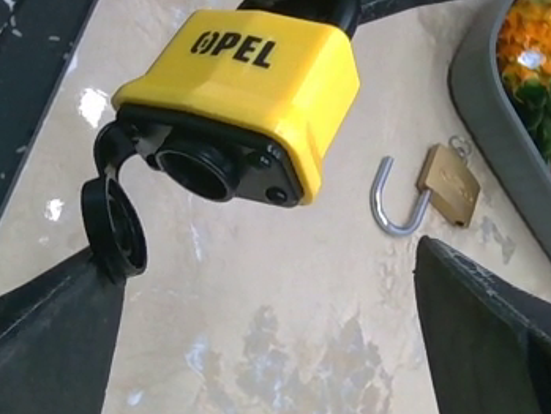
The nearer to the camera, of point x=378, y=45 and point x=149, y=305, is point x=149, y=305.
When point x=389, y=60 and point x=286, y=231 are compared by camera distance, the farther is point x=389, y=60.
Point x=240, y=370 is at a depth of 410 mm.
